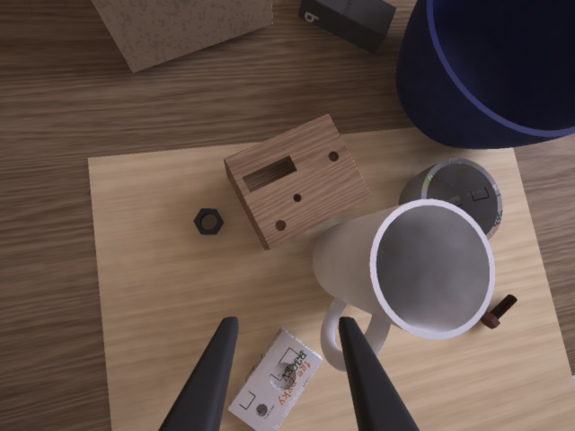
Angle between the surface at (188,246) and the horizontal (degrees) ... 0°
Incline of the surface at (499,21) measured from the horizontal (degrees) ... 70°
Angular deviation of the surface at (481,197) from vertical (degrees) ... 2°
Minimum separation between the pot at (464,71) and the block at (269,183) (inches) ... 3 inches
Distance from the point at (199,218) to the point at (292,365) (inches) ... 5 inches
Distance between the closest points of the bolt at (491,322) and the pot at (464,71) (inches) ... 5 inches
